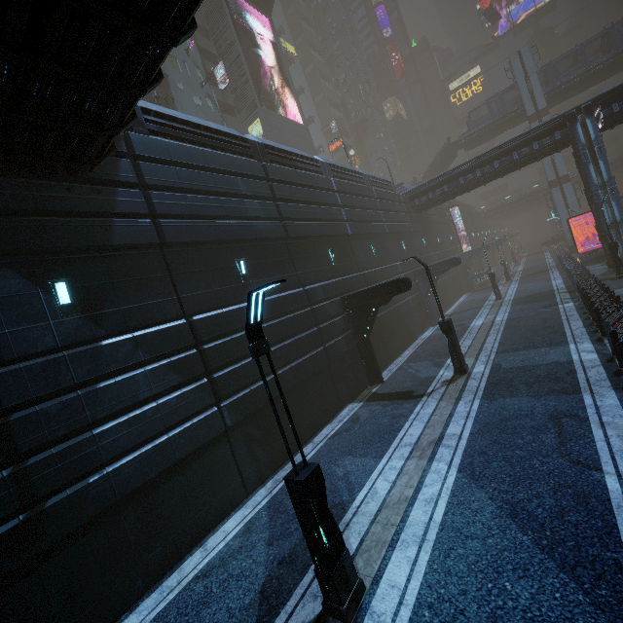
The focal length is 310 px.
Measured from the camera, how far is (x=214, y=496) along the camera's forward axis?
8.99 metres

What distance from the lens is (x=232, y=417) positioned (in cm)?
980

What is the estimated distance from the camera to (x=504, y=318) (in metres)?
20.7

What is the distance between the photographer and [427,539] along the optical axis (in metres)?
6.16

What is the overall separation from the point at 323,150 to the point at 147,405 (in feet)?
213

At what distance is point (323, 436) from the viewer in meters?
12.3

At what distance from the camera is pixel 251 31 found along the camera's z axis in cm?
4297

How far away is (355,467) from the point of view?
372 inches

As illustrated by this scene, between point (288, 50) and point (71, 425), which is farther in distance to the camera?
point (288, 50)

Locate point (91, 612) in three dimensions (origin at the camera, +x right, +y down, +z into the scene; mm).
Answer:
(-4570, 6245, 6457)

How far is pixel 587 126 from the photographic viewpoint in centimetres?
2184

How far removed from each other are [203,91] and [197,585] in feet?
121

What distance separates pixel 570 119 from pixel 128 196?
29.0 meters

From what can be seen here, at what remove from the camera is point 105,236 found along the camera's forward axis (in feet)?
27.0

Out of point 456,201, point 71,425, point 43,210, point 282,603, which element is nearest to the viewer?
point 282,603

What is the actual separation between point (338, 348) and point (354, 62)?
84.9 m

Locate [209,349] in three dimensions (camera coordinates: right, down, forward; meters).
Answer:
(-3.19, 1.21, 9.77)

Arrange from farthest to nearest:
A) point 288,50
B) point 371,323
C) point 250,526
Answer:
1. point 288,50
2. point 371,323
3. point 250,526

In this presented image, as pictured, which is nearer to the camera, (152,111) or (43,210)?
(43,210)

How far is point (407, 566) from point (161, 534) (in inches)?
233

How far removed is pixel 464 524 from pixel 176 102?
1371 inches

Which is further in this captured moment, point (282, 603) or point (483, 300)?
point (483, 300)

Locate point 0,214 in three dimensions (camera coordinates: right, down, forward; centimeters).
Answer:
(-681, -212, 682)
